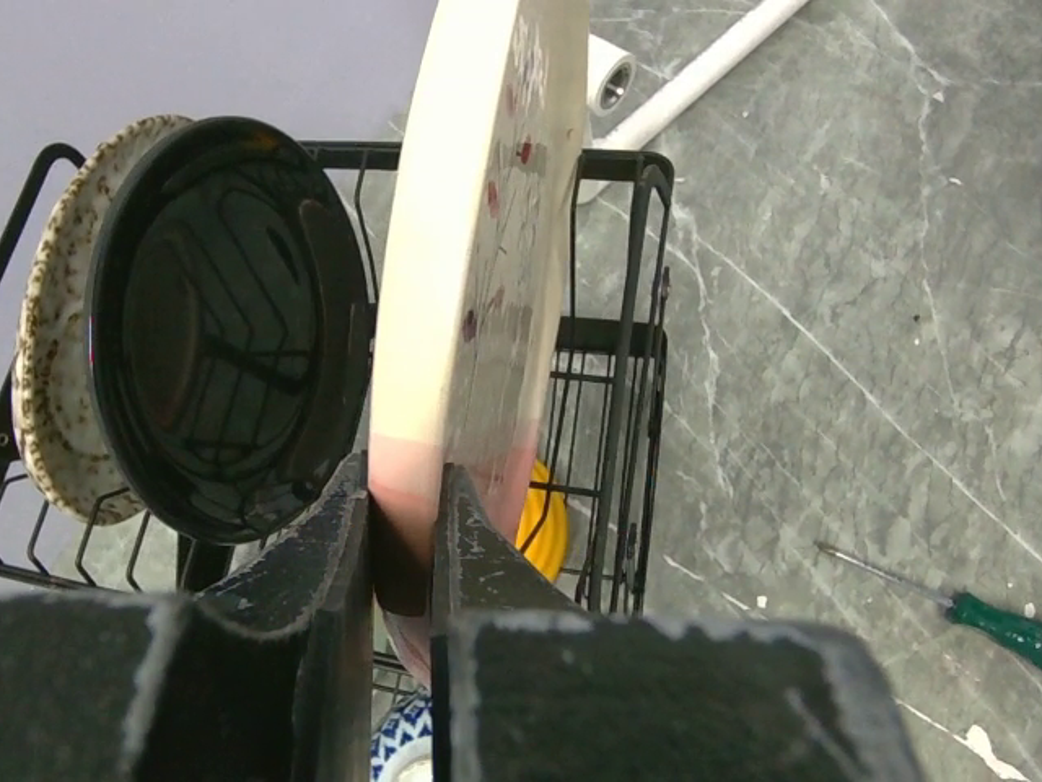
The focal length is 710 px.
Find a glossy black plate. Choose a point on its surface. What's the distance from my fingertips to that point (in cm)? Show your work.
Where the fingertips would meet: at (415, 478), depth ≈ 14.9 cm
Glossy black plate: at (228, 294), depth ≈ 25.0 cm
Forward = object depth - fingertip depth = 25.0 - 14.9 = 10.1 cm
Right of the fingertips ≈ -7.1 cm
Down from the fingertips ≈ -5.4 cm
Total distance = √(forward² + right² + down²) = √(10.1² + (-7.1)² + (-5.4)²) = 13.5 cm
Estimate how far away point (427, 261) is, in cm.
10.3
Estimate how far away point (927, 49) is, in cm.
53.2
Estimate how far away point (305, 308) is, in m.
0.286
